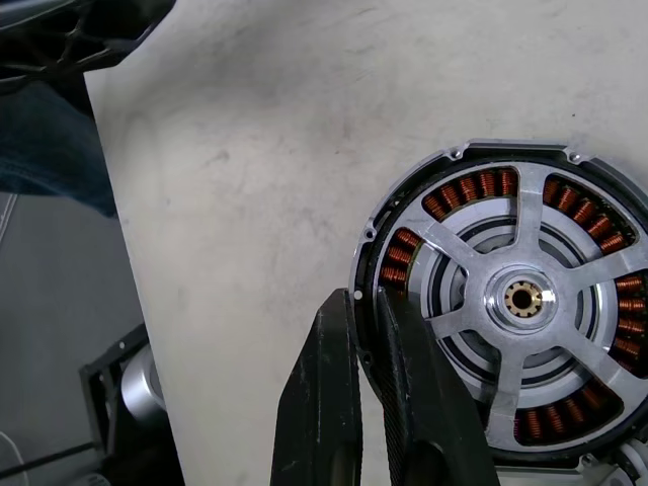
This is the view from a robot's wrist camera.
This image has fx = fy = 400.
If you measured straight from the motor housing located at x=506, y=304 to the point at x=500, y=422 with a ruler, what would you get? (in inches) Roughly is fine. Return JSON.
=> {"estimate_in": 1}
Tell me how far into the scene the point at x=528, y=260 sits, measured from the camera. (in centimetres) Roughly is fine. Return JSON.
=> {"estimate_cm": 9}
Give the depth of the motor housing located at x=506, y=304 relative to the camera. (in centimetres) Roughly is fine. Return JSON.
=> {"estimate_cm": 9}
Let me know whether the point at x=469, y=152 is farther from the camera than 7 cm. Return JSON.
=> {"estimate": true}
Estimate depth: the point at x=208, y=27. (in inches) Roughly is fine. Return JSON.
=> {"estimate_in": 9}
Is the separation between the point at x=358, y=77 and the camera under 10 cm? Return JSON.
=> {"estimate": false}
